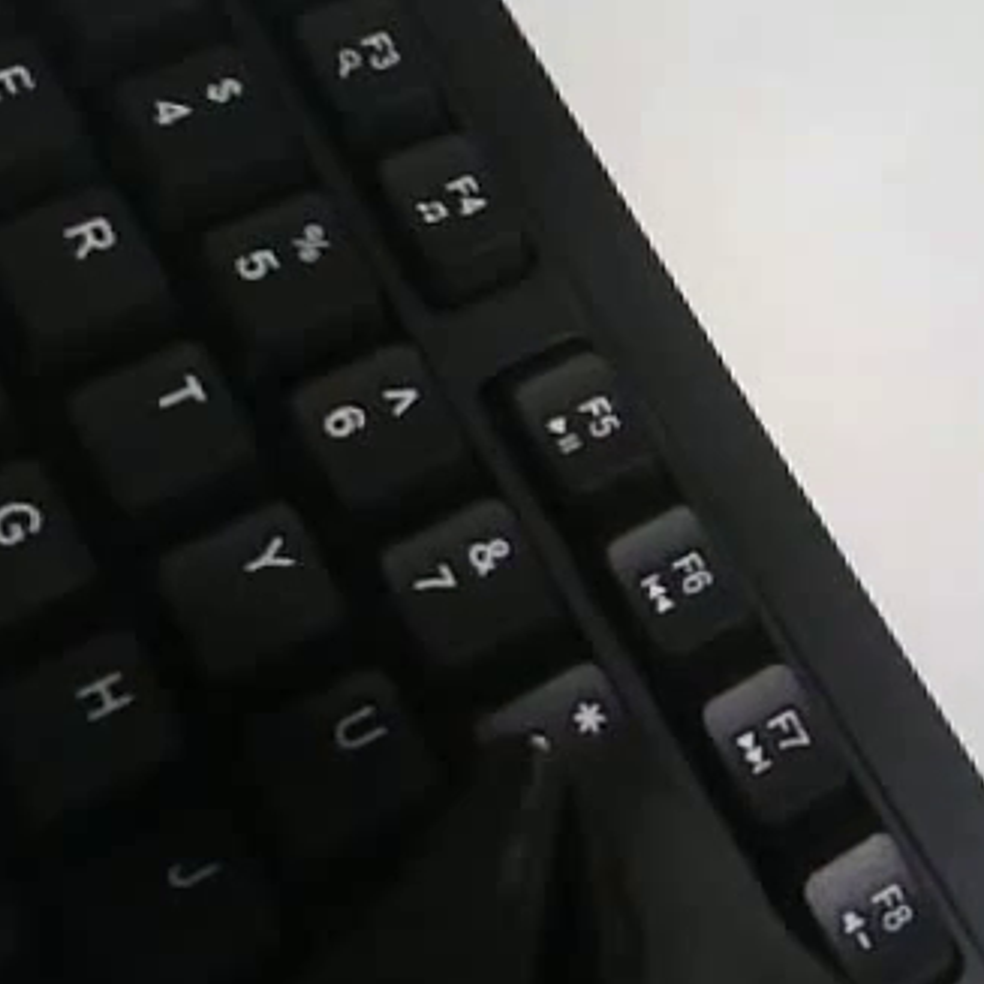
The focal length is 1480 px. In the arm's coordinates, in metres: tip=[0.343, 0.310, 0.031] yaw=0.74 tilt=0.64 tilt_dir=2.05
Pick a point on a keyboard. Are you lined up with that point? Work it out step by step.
Keyboard: pixel (160, 410)
Where the gripper would land, going straight down: (515, 921)
Error right in the picture ≈ -0.036 m
Error up in the picture ≈ 0.048 m
Picture right, in the arm's axes = (cos(yaw), sin(yaw)) = (cos(0.74), sin(0.74)) = (0.738, 0.674)
Picture up, in the arm's axes = (-sin(yaw), cos(yaw)) = (-0.674, 0.738)
Move = error right * picture right + error up * picture up = -0.036 * (0.738, 0.674) + 0.048 * (-0.674, 0.738) = (-0.059, 0.011) m
Target = tip + move = (0.343, 0.310) + (-0.059, 0.011) = (0.284, 0.321) m
Distance to move = sqrt((-0.059)^2 + 0.011^2) = 0.060 m
Lined up (within 0.02 m)? 0.060 >= 0.02, so no
